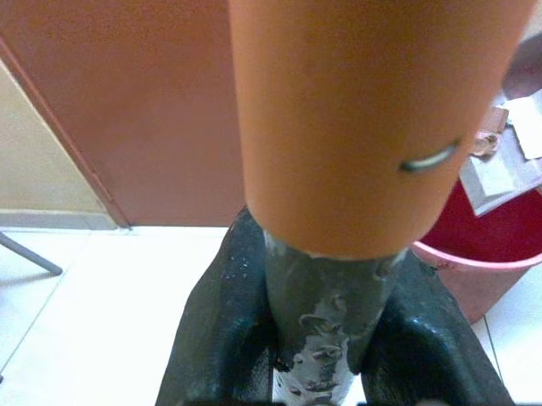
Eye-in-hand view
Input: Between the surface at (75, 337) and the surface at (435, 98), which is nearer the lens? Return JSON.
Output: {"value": "surface at (435, 98)"}
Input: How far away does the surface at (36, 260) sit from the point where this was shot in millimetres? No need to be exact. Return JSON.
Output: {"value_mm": 1039}
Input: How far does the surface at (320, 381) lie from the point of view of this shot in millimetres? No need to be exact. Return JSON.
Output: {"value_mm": 71}
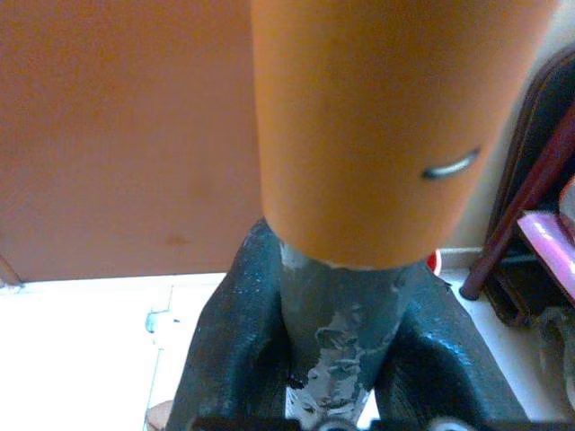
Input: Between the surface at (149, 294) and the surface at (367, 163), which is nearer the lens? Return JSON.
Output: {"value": "surface at (367, 163)"}
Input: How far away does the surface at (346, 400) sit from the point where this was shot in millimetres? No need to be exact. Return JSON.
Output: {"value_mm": 71}
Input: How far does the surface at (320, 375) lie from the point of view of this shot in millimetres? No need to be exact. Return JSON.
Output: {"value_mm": 66}
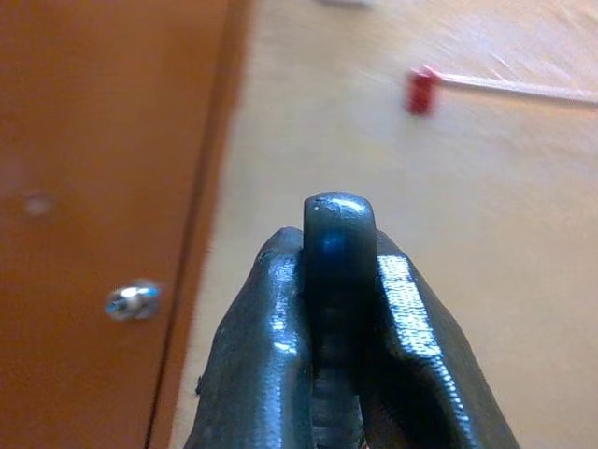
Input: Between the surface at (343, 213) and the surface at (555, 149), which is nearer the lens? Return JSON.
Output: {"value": "surface at (343, 213)"}
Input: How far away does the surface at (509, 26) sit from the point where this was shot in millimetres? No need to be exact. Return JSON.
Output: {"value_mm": 541}
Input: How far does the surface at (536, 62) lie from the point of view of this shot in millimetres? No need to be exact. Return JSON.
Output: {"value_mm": 534}
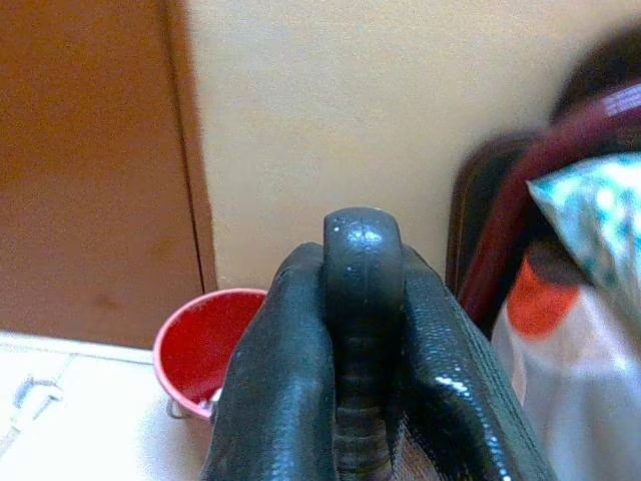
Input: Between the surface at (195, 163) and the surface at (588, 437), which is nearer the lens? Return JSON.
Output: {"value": "surface at (588, 437)"}
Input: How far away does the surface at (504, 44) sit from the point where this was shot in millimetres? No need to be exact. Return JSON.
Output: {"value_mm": 562}
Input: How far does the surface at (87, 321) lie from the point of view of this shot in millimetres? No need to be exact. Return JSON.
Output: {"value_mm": 976}
